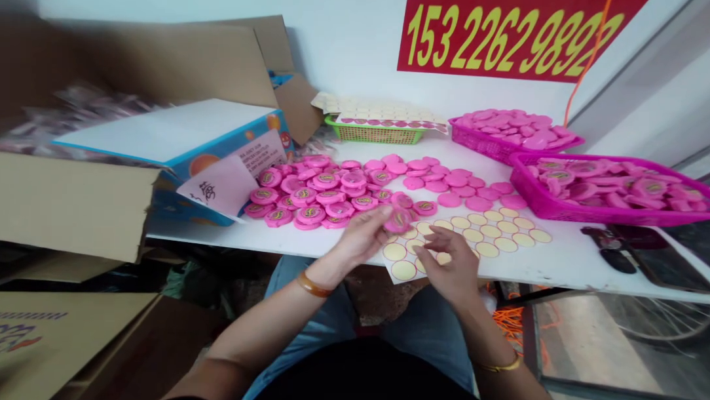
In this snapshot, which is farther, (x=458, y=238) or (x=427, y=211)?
(x=427, y=211)

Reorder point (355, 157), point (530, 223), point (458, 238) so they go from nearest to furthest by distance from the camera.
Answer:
point (458, 238) < point (530, 223) < point (355, 157)

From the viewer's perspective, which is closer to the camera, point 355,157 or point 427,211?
point 427,211

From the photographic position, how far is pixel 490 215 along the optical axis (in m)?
0.42

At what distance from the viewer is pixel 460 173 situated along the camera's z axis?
1.708 ft

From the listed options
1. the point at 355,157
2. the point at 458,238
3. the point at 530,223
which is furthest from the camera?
the point at 355,157

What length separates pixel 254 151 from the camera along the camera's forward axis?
42.2 centimetres

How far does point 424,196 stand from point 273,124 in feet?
1.27

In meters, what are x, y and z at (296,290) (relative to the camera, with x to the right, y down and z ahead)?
(-0.059, 0.124, 0.210)

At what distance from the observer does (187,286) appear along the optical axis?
0.86 metres

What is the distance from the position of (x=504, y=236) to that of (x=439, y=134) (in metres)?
0.55

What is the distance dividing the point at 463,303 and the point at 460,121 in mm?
655

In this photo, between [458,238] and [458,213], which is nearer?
[458,238]

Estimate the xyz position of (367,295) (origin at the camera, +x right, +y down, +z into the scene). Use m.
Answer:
(0.062, 0.587, 0.924)

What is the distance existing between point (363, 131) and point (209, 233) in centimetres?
53.0

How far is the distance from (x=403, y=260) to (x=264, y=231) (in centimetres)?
26.0

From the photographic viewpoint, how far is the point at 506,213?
16.55 inches

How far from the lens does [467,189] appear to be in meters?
0.48

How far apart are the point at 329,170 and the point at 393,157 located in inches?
7.54

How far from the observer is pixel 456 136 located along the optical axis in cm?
67.7

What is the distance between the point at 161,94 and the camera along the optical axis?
0.51 m

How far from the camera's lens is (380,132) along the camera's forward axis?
638mm

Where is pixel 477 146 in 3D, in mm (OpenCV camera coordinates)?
(390, -222, 634)
